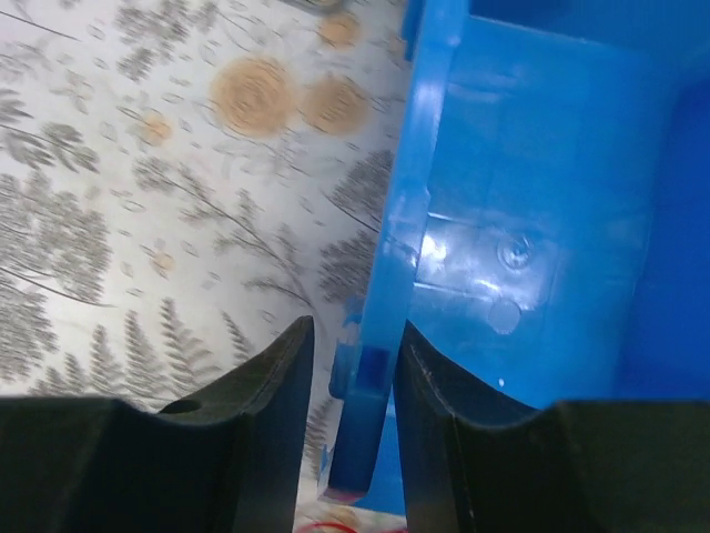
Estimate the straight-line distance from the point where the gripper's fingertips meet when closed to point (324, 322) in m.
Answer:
0.07

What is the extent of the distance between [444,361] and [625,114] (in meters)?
0.18

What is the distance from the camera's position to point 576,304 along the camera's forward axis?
0.21 m

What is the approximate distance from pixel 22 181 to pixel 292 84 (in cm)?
14.4

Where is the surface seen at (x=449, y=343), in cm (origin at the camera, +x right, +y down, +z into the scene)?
(4.7, 3.6, 21.7)

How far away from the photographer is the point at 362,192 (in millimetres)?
220

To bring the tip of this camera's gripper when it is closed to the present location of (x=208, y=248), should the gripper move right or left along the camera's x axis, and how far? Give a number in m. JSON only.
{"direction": "left", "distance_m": 0.073}

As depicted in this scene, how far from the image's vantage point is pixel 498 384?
217mm

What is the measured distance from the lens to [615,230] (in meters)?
0.21

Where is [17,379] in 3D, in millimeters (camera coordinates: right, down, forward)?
(-171, 55, 218)

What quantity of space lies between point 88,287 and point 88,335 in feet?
0.08

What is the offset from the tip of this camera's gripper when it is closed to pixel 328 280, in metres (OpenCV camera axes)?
(-0.012, -0.015, 0.071)

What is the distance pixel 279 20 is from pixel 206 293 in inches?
5.58

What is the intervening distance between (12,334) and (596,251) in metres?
0.29

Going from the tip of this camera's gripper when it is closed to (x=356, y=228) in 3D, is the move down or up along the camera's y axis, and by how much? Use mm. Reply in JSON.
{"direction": "up", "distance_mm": 41}

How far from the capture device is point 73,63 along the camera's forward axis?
0.21 meters

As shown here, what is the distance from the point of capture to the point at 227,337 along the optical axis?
220 mm

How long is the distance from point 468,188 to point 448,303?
2.28 inches

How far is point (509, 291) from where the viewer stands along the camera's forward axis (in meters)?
0.22

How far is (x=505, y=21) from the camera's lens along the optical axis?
0.21 meters

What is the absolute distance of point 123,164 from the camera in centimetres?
21.7

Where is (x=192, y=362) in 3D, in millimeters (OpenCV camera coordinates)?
(-82, 46, 220)
